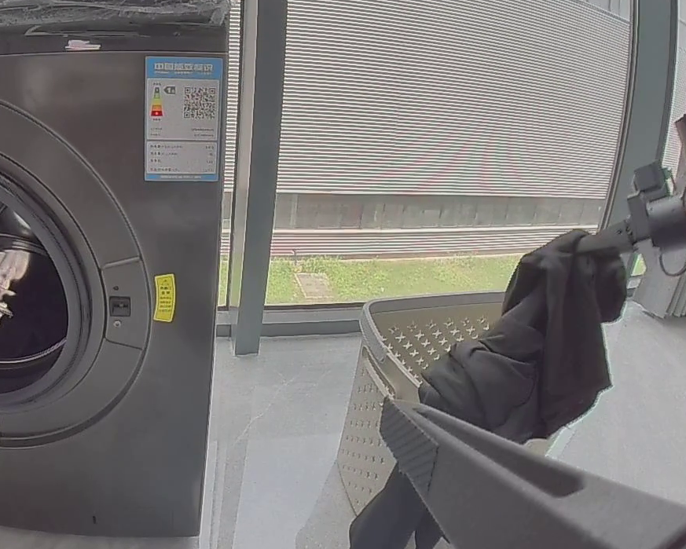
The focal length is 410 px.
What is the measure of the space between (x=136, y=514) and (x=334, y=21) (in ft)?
3.536

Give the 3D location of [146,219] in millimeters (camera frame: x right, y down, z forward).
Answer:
(-173, -47, 335)

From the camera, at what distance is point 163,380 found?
0.423 meters

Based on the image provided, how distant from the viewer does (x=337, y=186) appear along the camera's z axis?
43.48 inches

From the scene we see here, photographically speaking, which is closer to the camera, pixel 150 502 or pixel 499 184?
pixel 150 502

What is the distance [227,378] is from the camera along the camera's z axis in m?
0.987

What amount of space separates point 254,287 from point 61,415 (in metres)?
0.621

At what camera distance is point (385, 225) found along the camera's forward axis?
1.238 m

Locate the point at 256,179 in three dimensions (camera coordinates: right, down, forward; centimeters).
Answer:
(-18.6, -21.2, 89.2)

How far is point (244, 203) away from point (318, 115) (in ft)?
0.972

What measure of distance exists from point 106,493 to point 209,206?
44.5 cm

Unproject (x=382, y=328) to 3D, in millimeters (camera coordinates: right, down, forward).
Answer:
(70, 95, 756)

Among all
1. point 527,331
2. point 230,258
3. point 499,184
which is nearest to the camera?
point 527,331

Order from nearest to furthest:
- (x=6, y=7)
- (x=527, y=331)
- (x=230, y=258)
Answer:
(x=6, y=7) → (x=527, y=331) → (x=230, y=258)

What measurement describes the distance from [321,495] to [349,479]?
6.0 cm

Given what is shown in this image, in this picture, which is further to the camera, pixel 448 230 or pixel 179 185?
pixel 448 230

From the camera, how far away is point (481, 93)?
3.799 feet

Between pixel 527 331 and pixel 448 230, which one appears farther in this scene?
pixel 448 230

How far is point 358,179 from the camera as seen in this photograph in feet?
3.678

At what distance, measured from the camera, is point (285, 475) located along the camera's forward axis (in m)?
0.776

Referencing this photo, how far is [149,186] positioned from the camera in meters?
0.323

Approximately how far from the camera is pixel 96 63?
0.257 metres

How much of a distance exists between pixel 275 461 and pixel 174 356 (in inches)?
19.10
